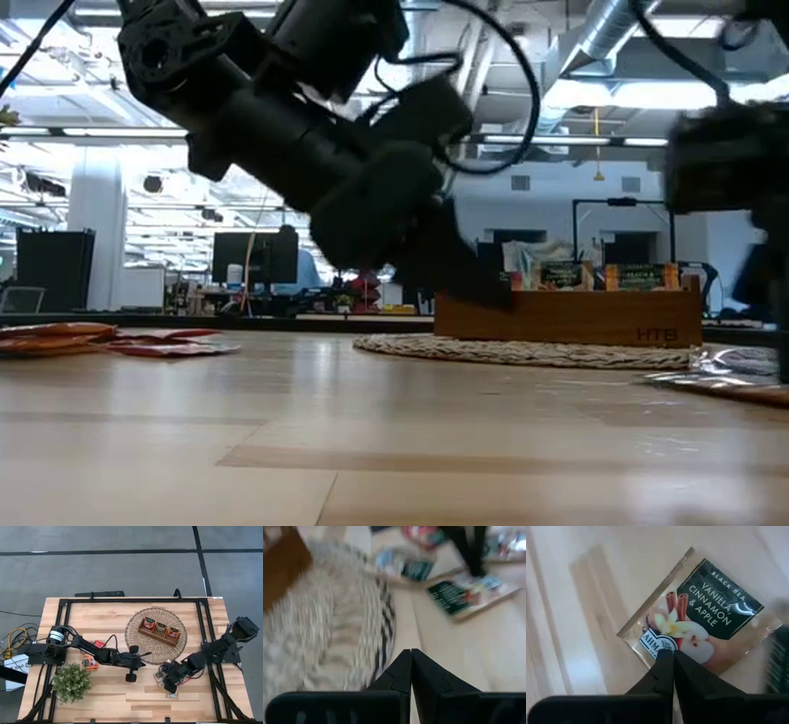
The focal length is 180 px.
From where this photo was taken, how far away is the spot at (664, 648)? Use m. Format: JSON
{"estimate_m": 0.113}
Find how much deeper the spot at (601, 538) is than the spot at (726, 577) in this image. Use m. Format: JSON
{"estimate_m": 0.038}
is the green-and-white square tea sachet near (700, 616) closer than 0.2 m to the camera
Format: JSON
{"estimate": true}
